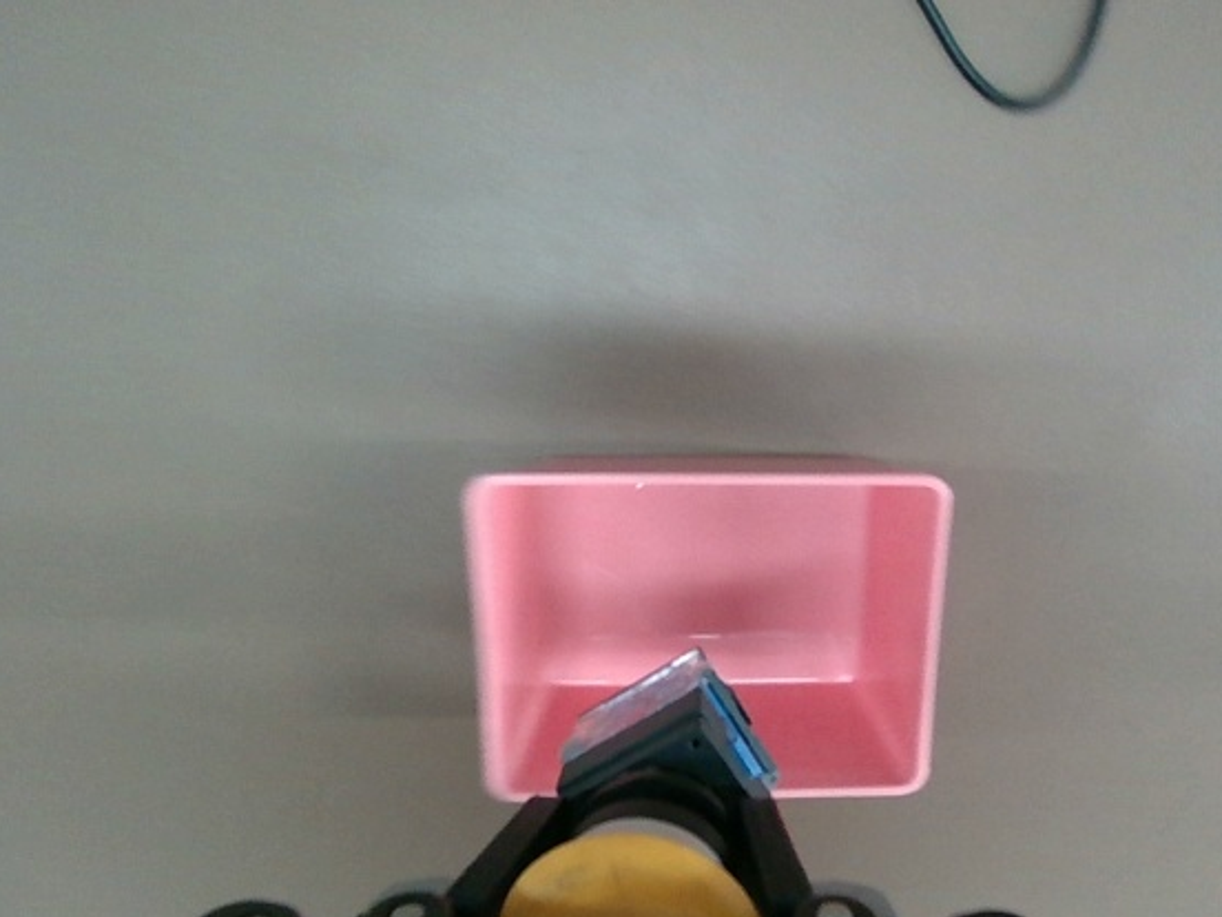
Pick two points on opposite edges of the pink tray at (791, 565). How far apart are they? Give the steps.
Real span ≈ 14.6 cm
Opposite edges: (477, 629), (940, 626)
Span in the image = sqrt((940 - 477)^2 + (629 - 626)^2) = 463 px
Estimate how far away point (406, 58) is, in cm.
28.4
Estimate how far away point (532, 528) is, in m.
0.310
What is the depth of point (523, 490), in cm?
29.1
